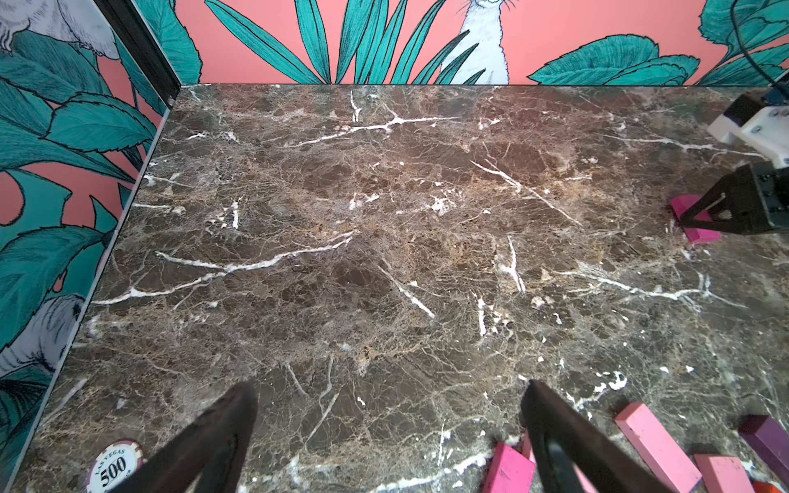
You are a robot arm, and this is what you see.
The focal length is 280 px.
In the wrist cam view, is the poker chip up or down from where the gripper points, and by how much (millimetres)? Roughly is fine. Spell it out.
down one hundred seventy-four millimetres

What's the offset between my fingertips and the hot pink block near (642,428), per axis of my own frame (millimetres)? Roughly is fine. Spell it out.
right two hundred thirty-five millimetres / down one hundred seventy-four millimetres / forward ninety-one millimetres

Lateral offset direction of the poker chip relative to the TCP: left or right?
left

